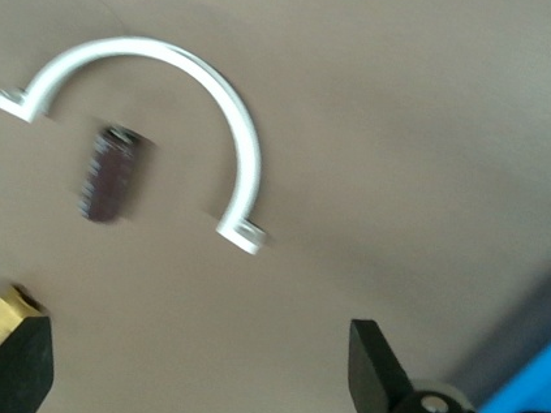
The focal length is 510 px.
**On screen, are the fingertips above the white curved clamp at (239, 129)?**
No.

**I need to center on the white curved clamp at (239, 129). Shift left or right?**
Right.

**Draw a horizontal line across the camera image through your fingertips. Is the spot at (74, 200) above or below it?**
Above.

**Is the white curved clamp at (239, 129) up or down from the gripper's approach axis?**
Up.

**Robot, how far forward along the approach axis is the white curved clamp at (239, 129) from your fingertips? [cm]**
15.4 centimeters.

